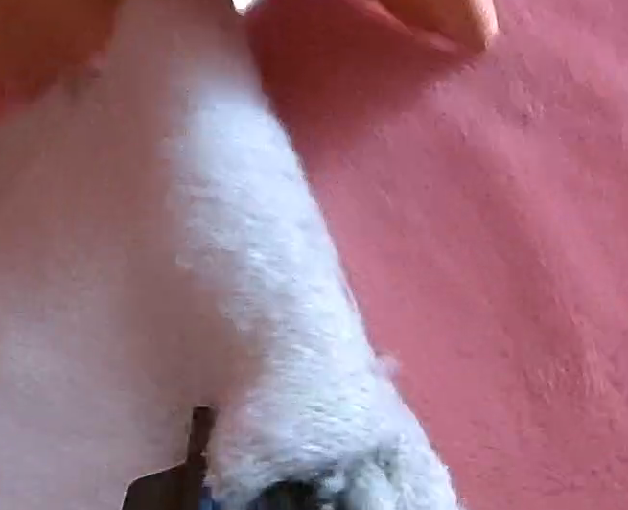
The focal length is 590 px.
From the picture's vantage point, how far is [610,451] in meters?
0.100

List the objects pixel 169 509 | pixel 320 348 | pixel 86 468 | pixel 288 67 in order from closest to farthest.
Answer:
1. pixel 169 509
2. pixel 320 348
3. pixel 86 468
4. pixel 288 67

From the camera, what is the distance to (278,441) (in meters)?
0.100

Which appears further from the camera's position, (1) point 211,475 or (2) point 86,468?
(2) point 86,468

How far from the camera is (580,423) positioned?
105mm

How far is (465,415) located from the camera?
116 millimetres

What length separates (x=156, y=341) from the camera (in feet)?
0.523

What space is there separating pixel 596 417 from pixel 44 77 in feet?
0.765

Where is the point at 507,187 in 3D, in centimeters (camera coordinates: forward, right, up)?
(13.6, 4.7, 1.6)

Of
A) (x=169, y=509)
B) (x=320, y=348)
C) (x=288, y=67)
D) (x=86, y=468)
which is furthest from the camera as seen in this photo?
(x=288, y=67)

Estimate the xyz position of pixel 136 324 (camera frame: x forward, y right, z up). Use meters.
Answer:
(0.166, -0.051, -0.020)

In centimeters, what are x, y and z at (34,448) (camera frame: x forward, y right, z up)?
(15.8, -8.4, -5.9)

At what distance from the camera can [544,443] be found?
10.6cm

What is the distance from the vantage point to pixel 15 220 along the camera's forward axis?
219 mm

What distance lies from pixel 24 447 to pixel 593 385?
0.158 meters

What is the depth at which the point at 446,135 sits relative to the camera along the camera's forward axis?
15.2 centimetres

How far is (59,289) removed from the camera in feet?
0.612

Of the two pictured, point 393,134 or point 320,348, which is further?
point 393,134

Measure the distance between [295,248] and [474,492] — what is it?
0.066 meters

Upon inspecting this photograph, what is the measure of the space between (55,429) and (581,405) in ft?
0.466

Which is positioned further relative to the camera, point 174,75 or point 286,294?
point 174,75

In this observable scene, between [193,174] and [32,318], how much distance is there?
0.086m

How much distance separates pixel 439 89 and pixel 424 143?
1.9cm
